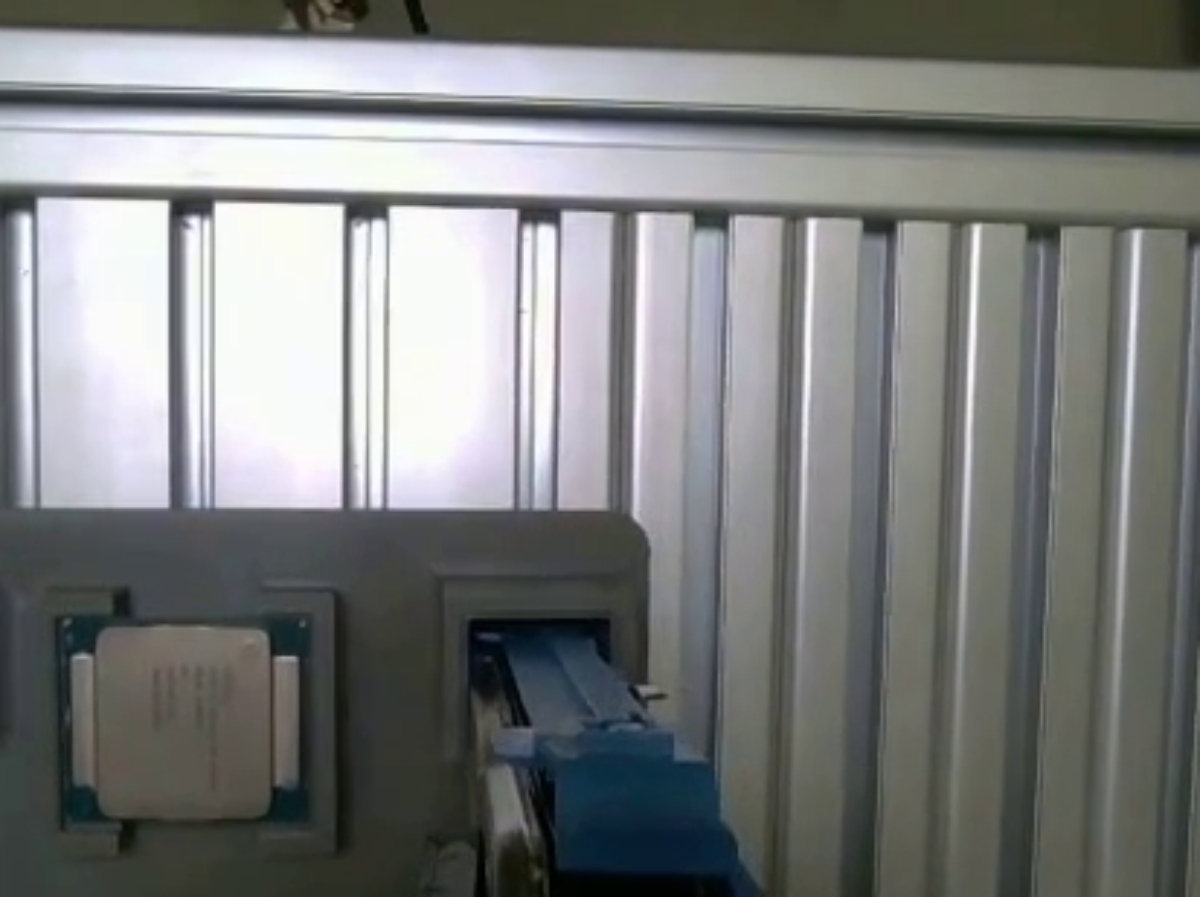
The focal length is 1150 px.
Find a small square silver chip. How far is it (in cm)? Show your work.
Pixel: (181, 692)
Edge pixels: (184, 625), (184, 820)
Apparent size = 820 - 625 = 195 px
Real size ≈ 4.3 cm
Distance = focal length · real size / apparent size = 1150 · 4.3 / 195 = 25.4 cm
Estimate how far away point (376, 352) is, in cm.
26.5
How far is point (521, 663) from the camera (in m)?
0.22
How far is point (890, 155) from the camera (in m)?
0.27
